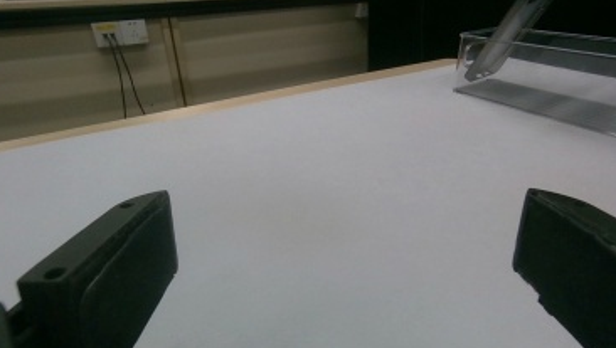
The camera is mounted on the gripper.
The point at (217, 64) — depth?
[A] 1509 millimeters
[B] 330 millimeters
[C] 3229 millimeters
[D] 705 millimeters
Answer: A
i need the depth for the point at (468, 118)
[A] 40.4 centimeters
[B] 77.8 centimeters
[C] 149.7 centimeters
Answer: A
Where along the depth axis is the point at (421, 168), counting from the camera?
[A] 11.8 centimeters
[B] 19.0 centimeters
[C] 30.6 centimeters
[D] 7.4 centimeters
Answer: C
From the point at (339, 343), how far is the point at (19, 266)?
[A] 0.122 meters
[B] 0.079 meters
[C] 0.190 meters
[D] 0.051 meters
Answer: C
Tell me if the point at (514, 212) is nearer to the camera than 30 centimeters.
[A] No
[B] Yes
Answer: B
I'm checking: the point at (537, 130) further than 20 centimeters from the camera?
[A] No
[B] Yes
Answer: B
